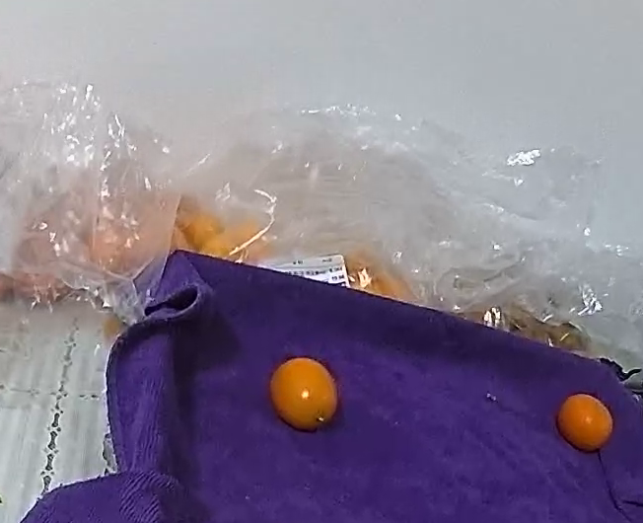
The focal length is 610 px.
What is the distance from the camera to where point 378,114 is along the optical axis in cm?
43.4

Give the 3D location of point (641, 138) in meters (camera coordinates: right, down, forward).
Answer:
(0.287, -0.132, 0.500)

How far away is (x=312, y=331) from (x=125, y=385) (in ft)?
0.475

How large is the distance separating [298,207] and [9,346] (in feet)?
0.625

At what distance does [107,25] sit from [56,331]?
0.736 ft

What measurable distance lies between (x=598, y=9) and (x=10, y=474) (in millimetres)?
515

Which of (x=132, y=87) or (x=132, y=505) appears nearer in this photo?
(x=132, y=505)

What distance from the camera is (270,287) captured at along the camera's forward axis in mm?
359

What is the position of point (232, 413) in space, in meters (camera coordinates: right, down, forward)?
(-0.043, 0.073, 0.284)

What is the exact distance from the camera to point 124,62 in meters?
0.403

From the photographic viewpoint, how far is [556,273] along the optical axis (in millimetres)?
433

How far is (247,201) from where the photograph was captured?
0.376m

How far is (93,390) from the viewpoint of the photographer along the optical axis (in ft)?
0.891

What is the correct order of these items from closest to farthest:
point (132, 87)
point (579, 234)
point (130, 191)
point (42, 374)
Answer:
point (42, 374), point (130, 191), point (132, 87), point (579, 234)

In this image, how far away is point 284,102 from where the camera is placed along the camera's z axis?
0.432 m

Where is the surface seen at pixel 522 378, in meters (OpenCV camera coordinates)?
(0.141, 0.076, 0.405)

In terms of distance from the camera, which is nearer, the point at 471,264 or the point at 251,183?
the point at 251,183

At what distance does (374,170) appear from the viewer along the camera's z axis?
0.423 m

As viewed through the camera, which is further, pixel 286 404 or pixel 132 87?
pixel 132 87

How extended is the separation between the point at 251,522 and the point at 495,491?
14.1 centimetres

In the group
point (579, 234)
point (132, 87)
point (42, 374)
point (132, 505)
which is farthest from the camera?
point (579, 234)

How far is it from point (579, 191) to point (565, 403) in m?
0.161

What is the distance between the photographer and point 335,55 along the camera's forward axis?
430mm
